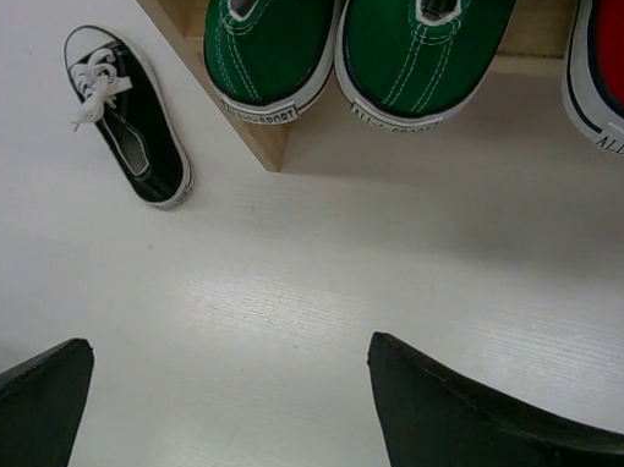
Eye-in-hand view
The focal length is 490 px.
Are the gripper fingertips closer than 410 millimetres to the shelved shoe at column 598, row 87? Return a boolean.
True
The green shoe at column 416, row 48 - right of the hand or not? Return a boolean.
True
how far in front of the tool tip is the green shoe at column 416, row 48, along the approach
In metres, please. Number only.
0.087
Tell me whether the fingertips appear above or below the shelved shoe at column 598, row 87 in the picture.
Below
